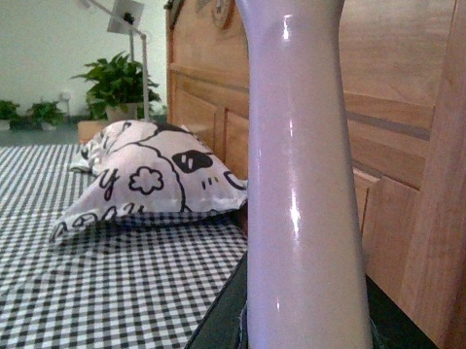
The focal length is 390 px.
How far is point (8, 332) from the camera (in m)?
0.526
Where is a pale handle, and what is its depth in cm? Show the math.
Position in the image: (301, 133)
Endpoints: (248, 175), (351, 170)
Size in pixels = √((351 - 248)² + (175 - 170)²) = 103 px
Real size ≈ 2.3 cm
Depth = focal length × real size / size in pixels = 390 × 2.3 / 103 = 8.7 cm
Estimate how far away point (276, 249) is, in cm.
7.6
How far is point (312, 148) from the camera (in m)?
0.084
